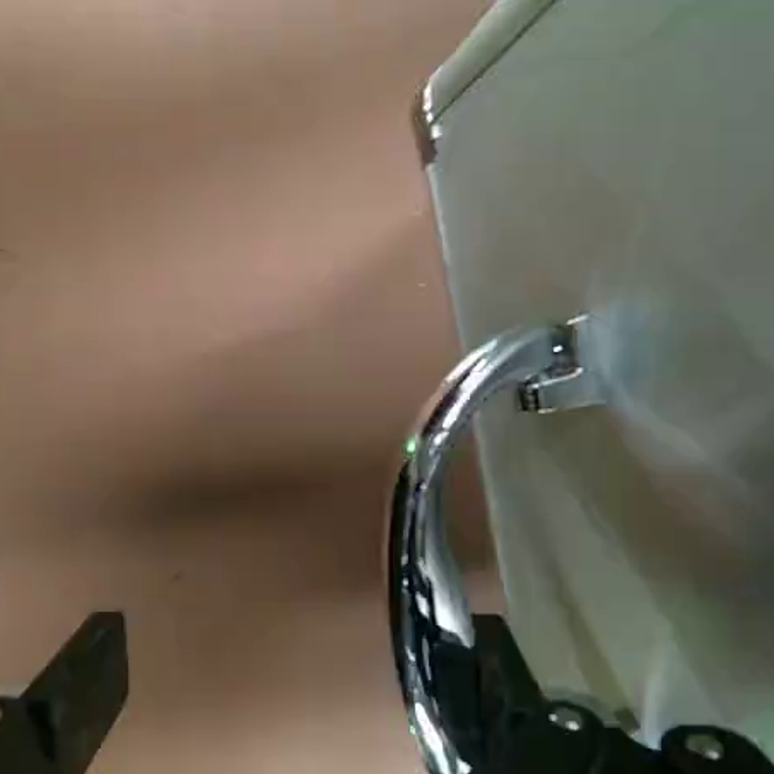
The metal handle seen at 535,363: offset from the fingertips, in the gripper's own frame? right by 6.3 centimetres, up by 6.1 centimetres and forward by 3.6 centimetres
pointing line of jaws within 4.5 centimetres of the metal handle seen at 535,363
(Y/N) N
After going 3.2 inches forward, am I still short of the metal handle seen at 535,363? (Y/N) N
